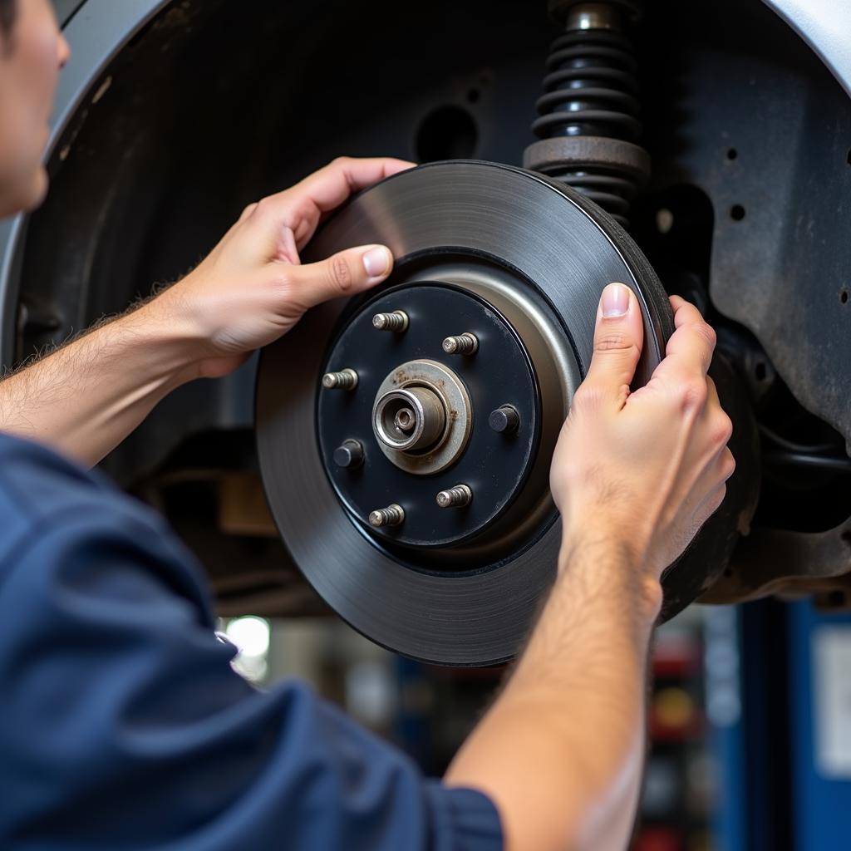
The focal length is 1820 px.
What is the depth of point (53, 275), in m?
1.293
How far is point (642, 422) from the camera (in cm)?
95.6
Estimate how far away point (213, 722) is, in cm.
76.5
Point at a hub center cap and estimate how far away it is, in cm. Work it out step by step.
Position in the image: (422, 417)
Edge pixels: (421, 360), (423, 474)
Size in the image = sqrt((423 - 421)^2 + (474 - 360)^2) = 114 px
Real size ≈ 6.8 cm
Distance = focal length * real size / size in the image = 1820 * 6.8 / 114 = 108.6 cm
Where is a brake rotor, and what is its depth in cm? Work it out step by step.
Position in the image: (445, 406)
Edge pixels: (383, 641), (505, 169)
Size in the image = sqrt((505 - 383)^2 + (641 - 169)^2) = 488 px
Real size ≈ 29.4 cm
Distance = focal length * real size / size in the image = 1820 * 29.4 / 488 = 109.6 cm
